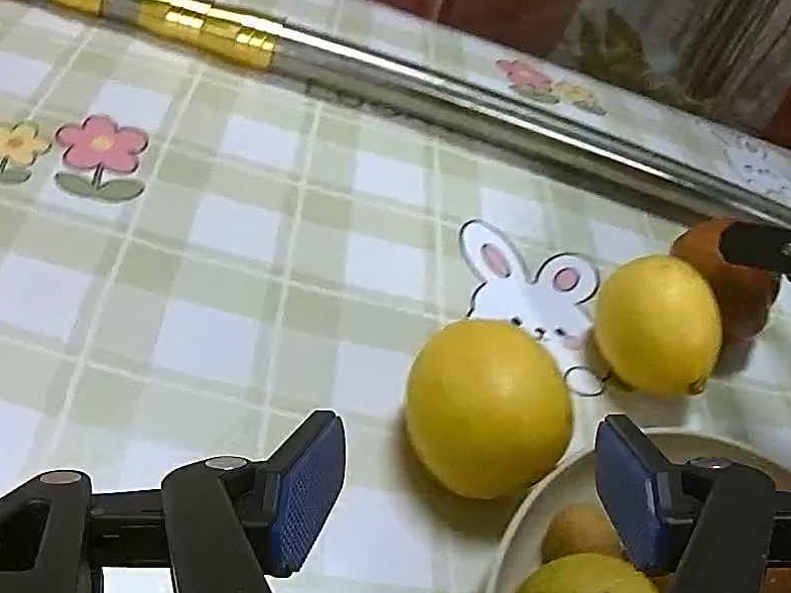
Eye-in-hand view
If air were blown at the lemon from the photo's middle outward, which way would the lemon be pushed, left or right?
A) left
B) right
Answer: B) right
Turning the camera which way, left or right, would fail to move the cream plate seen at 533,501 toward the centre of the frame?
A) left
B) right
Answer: A) left
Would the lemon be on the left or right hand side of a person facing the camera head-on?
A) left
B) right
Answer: A) left
